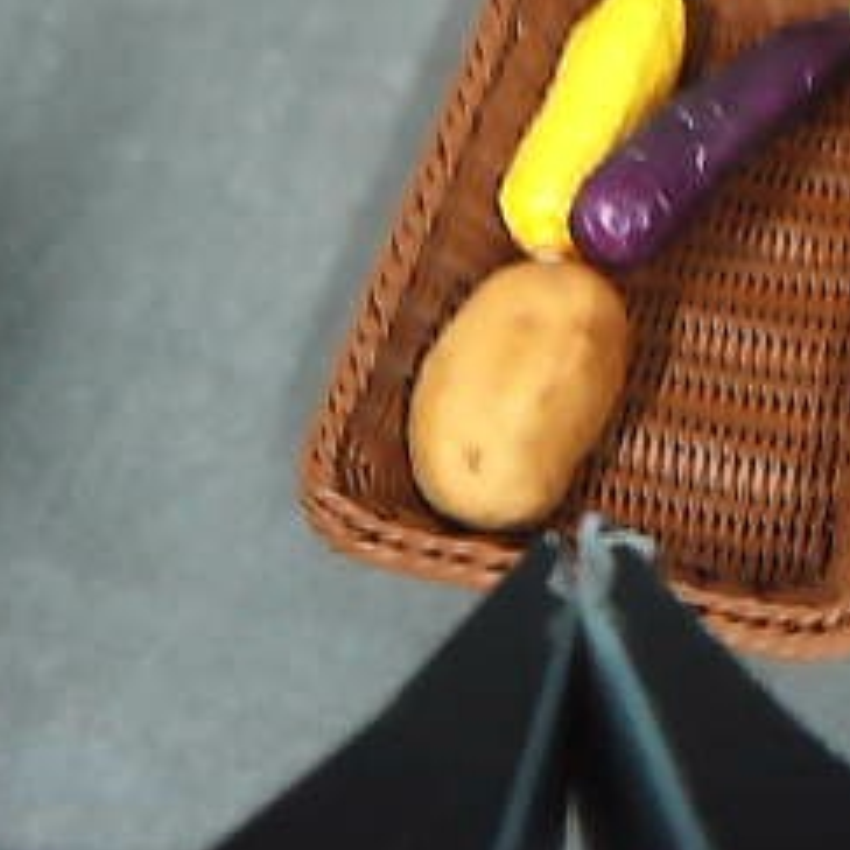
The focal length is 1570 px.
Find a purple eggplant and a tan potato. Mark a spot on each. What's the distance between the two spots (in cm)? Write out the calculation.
Purple eggplant: pixel (645, 194), depth ≈ 48.7 cm
Tan potato: pixel (519, 386), depth ≈ 46.8 cm
Offset in the image plane ≈ 7.0 cm
Depth offset = 48.7 - 46.8 = 1.9 cm
Straight-line distance = √(offset in the image plane² + depth offset²) = √(7.0² + 1.9²) = 7.3 cm
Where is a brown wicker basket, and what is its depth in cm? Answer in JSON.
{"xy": [774, 445], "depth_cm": 50.6}
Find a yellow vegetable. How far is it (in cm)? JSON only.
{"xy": [613, 71], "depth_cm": 53.8}
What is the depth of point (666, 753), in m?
0.09
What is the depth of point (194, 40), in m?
0.64
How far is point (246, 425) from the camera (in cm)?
55.2
